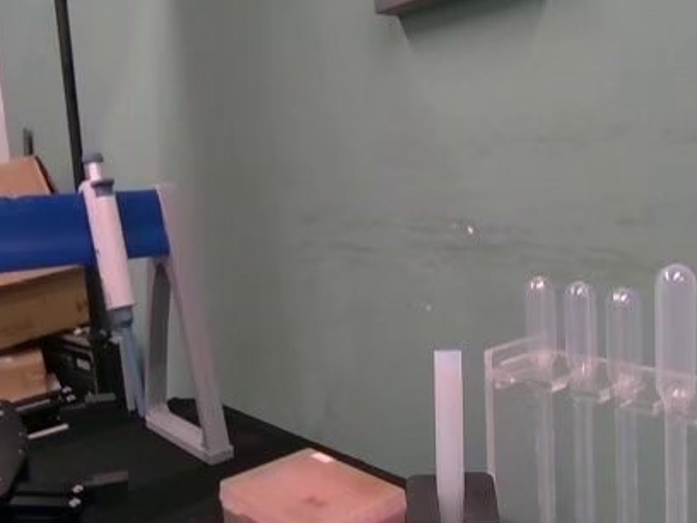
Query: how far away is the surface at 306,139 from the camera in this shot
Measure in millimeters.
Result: about 1083 mm
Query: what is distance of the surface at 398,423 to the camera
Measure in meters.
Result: about 1.005 m
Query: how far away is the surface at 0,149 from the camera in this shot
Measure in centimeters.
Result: about 235.9 cm
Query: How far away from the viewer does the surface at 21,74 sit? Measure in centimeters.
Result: about 217.2 cm
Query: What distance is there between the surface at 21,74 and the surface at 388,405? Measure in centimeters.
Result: about 176.9 cm
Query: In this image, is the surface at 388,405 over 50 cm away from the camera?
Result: yep
